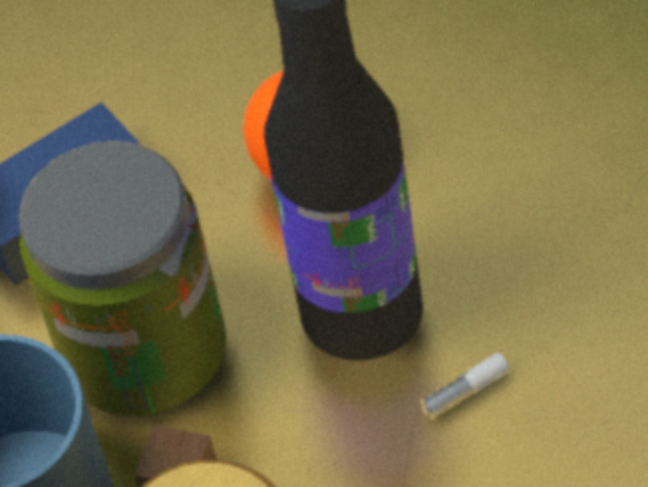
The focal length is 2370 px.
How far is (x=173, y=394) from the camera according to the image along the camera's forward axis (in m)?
1.11

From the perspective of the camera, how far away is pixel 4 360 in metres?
1.08

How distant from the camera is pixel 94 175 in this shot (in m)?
1.07

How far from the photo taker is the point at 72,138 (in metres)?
1.19

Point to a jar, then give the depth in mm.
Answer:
[124,277], 1041 mm

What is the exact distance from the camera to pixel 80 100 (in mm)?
1252
